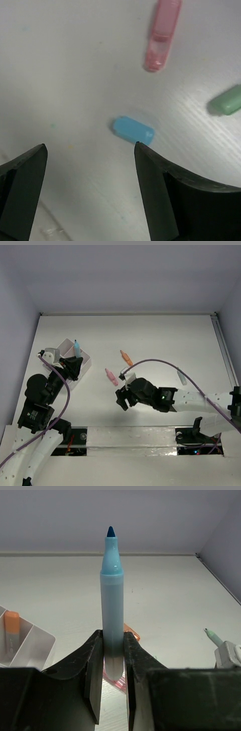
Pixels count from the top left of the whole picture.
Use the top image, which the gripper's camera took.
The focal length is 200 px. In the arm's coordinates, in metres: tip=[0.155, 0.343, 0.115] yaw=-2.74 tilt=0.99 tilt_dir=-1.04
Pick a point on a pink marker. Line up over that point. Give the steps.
Pink marker: at (162, 35)
Where the gripper would land: (108, 145)
Error right in the image ≈ 0.067 m
Error up in the image ≈ 0.127 m
Image right, in the arm's axes = (cos(yaw), sin(yaw)) = (cos(-2.74), sin(-2.74)) = (-0.920, -0.391)
Image up, in the arm's axes = (-sin(yaw), cos(yaw)) = (0.391, -0.920)
Move = error right · image right + error up · image up = 0.067 · (-0.920, -0.391) + 0.127 · (0.391, -0.920) = (-0.012, -0.143) m
Target = tip + move = (0.155, 0.343) + (-0.012, -0.143) = (0.143, 0.200) m
Length of the move = √((-0.012)² + (-0.143)²) = 0.144 m
Already lined up (within 0.02 m)? 0.144 ≥ 0.02, so no
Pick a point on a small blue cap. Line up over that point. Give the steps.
Small blue cap: at (133, 130)
Where the gripper would land: (108, 145)
Error right in the image ≈ 0.030 m
Error up in the image ≈ 0.018 m
Image right, in the arm's axes = (cos(yaw), sin(yaw)) = (cos(-2.74), sin(-2.74)) = (-0.920, -0.391)
Image up, in the arm's axes = (-sin(yaw), cos(yaw)) = (0.391, -0.920)
Move = error right · image right + error up · image up = 0.030 · (-0.920, -0.391) + 0.018 · (0.391, -0.920) = (-0.021, -0.028) m
Target = tip + move = (0.155, 0.343) + (-0.021, -0.028) = (0.134, 0.315) m
Length of the move = √((-0.021)² + (-0.028)²) = 0.035 m
Already lined up (within 0.02 m)? 0.035 ≥ 0.02, so no
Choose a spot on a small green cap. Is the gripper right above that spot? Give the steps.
Small green cap: at (233, 98)
Where the gripper would land: (108, 145)
Error right in the image ≈ 0.135 m
Error up in the image ≈ 0.048 m
Image right, in the arm's axes = (cos(yaw), sin(yaw)) = (cos(-2.74), sin(-2.74)) = (-0.920, -0.391)
Image up, in the arm's axes = (-sin(yaw), cos(yaw)) = (0.391, -0.920)
Move = error right · image right + error up · image up = 0.135 · (-0.920, -0.391) + 0.048 · (0.391, -0.920) = (-0.105, -0.097) m
Target = tip + move = (0.155, 0.343) + (-0.105, -0.097) = (0.050, 0.246) m
Length of the move = √((-0.105)² + (-0.097)²) = 0.143 m
Lined up (within 0.02 m)? 0.143 ≥ 0.02, so no
